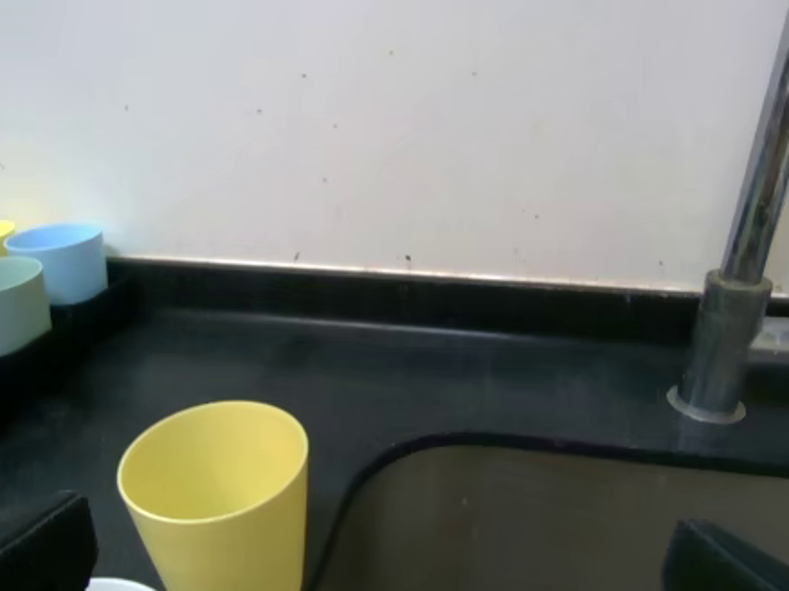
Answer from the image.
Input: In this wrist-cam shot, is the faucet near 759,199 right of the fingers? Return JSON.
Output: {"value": true}
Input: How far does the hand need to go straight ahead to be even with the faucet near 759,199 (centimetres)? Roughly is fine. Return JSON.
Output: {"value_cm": 26}
